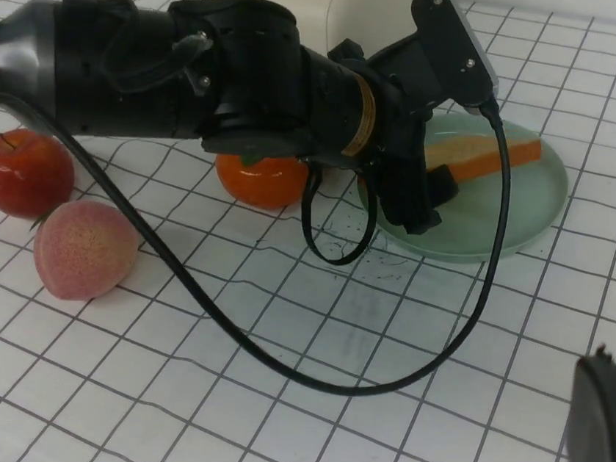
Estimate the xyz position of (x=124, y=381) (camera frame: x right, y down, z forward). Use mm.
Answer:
(-137, 113, 511)

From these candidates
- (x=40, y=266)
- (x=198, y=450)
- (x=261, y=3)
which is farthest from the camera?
(x=40, y=266)

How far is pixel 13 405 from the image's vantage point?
20.09 inches

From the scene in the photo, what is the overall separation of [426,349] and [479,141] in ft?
0.666

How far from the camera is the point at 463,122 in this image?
649mm

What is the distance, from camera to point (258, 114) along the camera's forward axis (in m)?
0.342

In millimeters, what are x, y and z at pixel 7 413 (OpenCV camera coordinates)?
(-220, 134, 507)

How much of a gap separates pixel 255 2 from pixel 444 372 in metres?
0.285

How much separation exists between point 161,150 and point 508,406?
1.409 ft

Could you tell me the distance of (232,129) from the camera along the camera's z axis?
33.9 cm

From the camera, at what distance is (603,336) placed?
477 mm

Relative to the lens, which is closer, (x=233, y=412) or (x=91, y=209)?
(x=233, y=412)

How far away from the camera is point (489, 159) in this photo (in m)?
0.563

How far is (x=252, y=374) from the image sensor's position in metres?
0.499

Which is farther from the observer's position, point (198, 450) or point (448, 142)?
point (448, 142)

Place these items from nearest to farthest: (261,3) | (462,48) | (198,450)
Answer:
(261,3), (462,48), (198,450)

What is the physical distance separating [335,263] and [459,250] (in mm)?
103

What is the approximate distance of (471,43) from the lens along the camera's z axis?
1.337ft

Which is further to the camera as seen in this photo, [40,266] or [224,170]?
[224,170]

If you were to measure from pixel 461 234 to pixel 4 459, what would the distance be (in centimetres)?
38.3

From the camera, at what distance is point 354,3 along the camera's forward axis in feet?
1.823

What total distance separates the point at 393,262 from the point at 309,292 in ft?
0.247

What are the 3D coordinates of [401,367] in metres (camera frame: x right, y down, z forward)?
(0.069, 0.101, 0.484)
